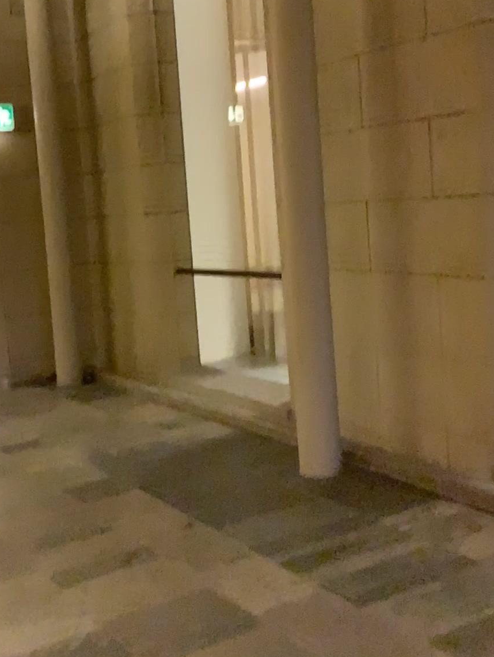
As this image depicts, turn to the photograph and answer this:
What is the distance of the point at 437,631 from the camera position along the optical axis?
3113mm

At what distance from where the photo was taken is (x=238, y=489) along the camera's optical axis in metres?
4.67

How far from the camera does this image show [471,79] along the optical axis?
4.23 m

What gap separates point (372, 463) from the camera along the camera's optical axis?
201 inches

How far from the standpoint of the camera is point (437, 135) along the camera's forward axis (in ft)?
14.6

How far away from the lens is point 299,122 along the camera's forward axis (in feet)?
14.9

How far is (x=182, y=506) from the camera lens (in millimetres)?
4460

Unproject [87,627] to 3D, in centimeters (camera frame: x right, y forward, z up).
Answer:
(-56, 326, -104)

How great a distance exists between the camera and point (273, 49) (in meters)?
4.44

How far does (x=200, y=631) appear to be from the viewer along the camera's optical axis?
319 centimetres
